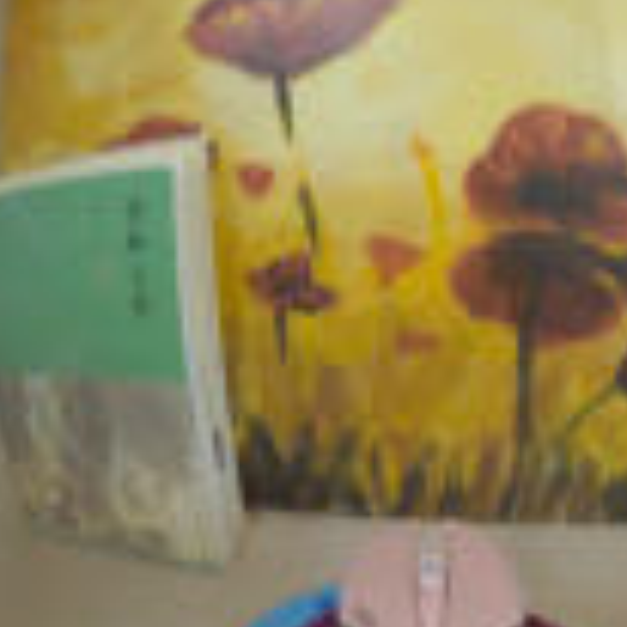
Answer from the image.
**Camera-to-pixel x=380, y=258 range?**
10.5 inches

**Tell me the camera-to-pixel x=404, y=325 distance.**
10.7 inches

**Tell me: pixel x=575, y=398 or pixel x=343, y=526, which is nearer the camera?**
pixel x=575, y=398

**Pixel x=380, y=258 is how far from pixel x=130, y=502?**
8.1 inches

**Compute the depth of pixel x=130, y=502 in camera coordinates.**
11.9 inches

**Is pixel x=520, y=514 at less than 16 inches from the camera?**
yes

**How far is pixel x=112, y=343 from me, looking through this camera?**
10.6 inches

